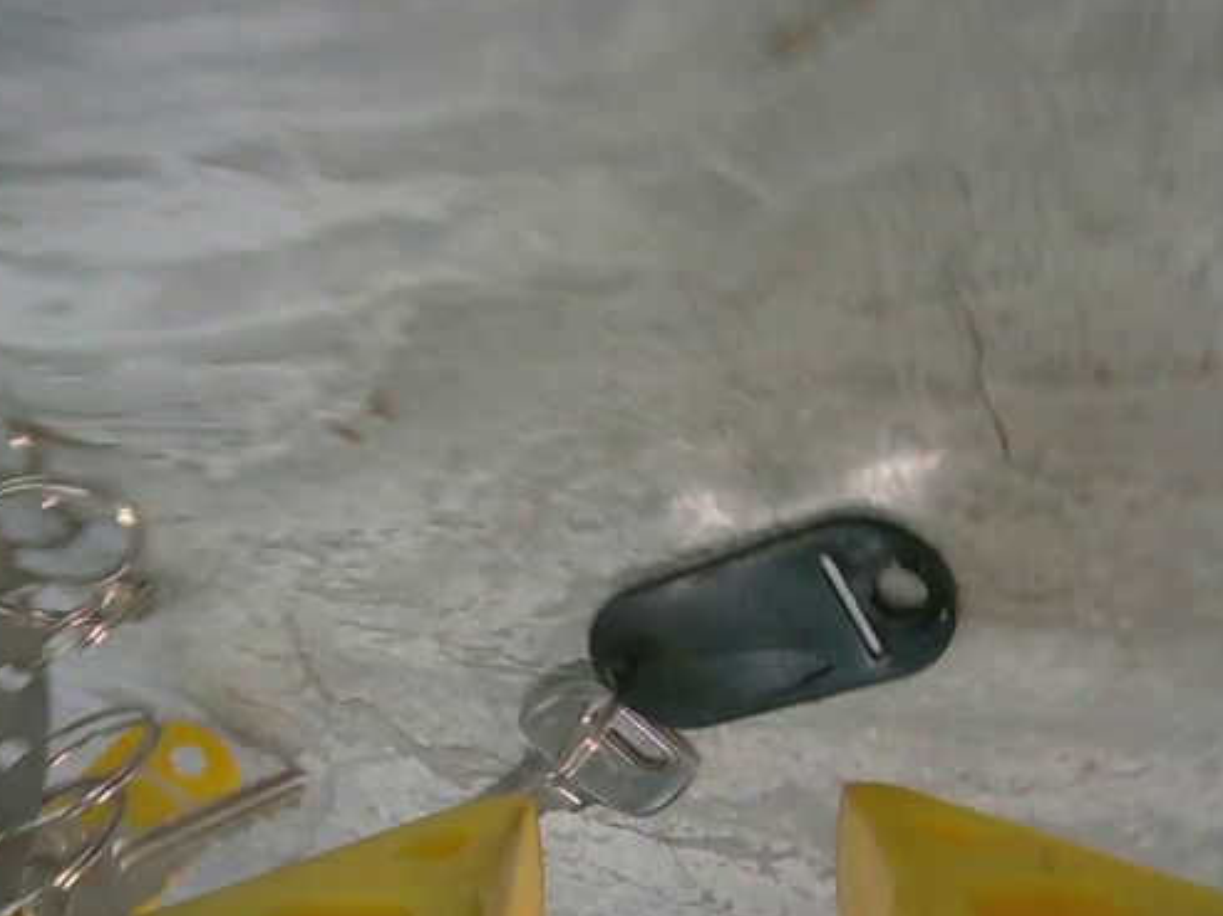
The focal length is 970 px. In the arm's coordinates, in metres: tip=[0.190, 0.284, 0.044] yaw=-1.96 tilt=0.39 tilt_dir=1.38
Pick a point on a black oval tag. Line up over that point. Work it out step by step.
Black oval tag: at (782, 616)
Spot straight below the gripper: (779, 648)
Gap right in the image ≈ 0.000 m
Gap up in the image ≈ 0.005 m
Image right, in the arm's axes = (cos(yaw), sin(yaw)) = (cos(-1.96), sin(-1.96)) = (-0.379, -0.925)
Image up, in the arm's axes = (-sin(yaw), cos(yaw)) = (0.925, -0.379)
Move = gap right · image right + gap up · image up = 0.000 · (-0.379, -0.925) + 0.005 · (0.925, -0.379) = (0.005, -0.002) m
New position = tip + move = (0.190, 0.284) + (0.005, -0.002) = (0.195, 0.282) m
Length of the move = √(0.005² + (-0.002)²) = 0.005 m
Lined up to begin with (within 0.02 m)? 0.005 < 0.02, so yes
